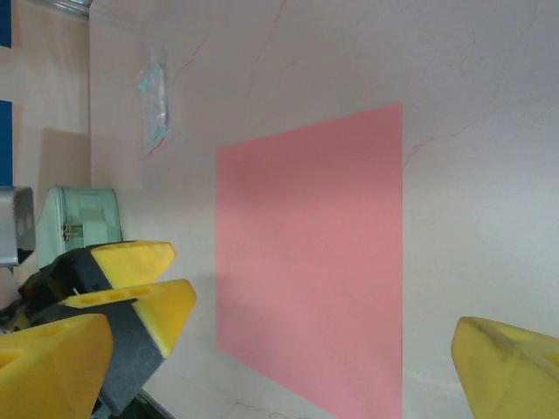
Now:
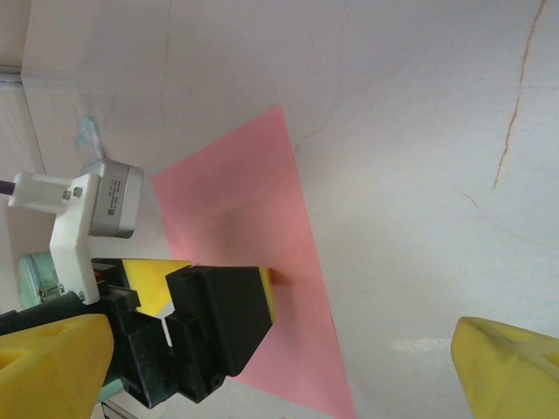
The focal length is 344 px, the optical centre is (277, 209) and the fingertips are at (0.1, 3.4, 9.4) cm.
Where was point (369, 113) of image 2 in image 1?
[528, 129]
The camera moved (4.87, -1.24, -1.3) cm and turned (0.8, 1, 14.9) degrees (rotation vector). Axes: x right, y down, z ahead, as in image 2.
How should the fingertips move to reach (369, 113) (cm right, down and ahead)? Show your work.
Match in image 1: (528, 129)
Lens distortion: small
Without the rotation = (528, 129) rotated by (-0.8, -1, -14.9) degrees = (490, 75)
Disparity in x = 490 - 369 = 121 px
Pixels from centre = 490 - 277 = 213 px
Depth = (focal length × move right - pixels from centre × move ahead) / disparity = (344 × 4.87 - 213 × (-1.3)) / 121 = (1675.28 - (-276.9)) / 121 = 1952.18 / 121 = 16.1 cm
Right of the camera = (x - centre x) × depth / focal length = (369 - 277) × 16.1 / 344 = 4.3 cm
Down from the camera = (y - centre y) × depth / focal length = (113 - 209) × 16.1 / 344 = -4.5 cm
Offset = (right, down, depth) - fingertips = (4.3, -4.5, 16.1) - (0.1, 3.4, 9.4) = (4.2, -7.9, 6.7) cm
If I closed now, would that point be between the fingertips? no
